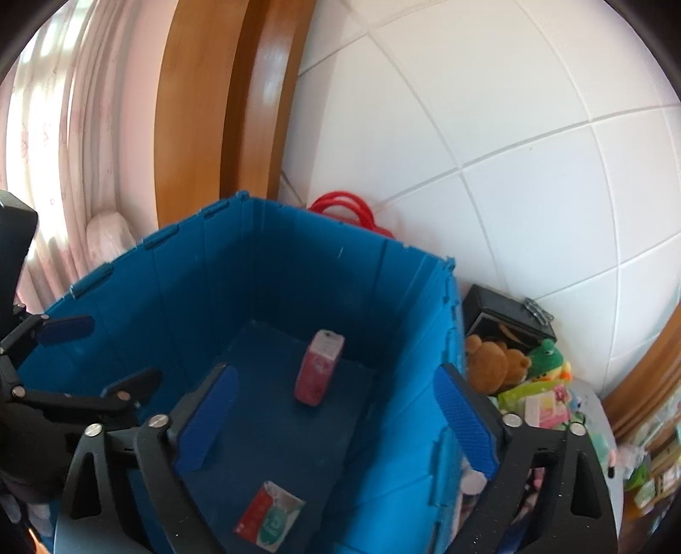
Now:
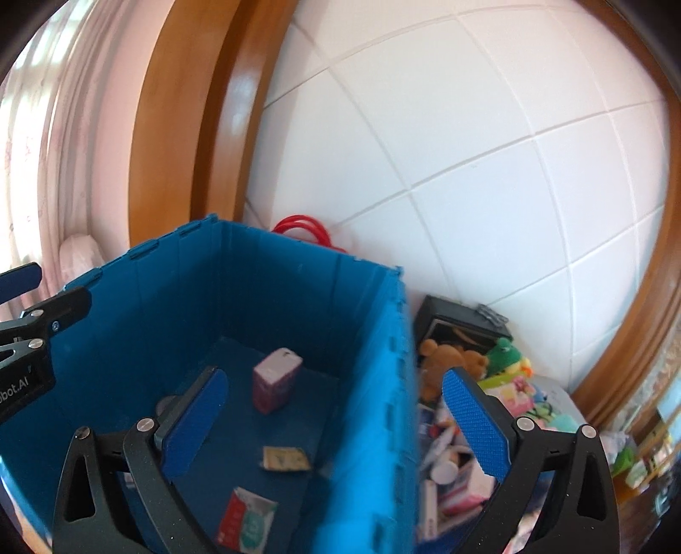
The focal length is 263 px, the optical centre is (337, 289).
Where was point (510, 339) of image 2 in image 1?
[554, 340]
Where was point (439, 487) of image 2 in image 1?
[464, 497]
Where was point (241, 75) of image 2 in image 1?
[270, 41]
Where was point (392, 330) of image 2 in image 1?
[445, 341]
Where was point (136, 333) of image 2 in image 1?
[157, 326]
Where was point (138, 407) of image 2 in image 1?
[161, 399]
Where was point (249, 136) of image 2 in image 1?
[283, 106]
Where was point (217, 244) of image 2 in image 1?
[248, 224]
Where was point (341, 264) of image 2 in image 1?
[386, 251]
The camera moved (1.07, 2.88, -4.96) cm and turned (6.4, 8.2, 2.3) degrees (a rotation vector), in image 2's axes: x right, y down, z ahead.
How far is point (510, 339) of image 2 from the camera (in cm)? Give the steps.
Same point in image 1: (554, 340)
Lens distortion: too large to triangulate
Depth by eye ≈ 60.6 cm
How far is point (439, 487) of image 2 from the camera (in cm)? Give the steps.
Same point in image 1: (464, 497)
Lens distortion: too large to triangulate
Depth by eye ≈ 35.2 cm
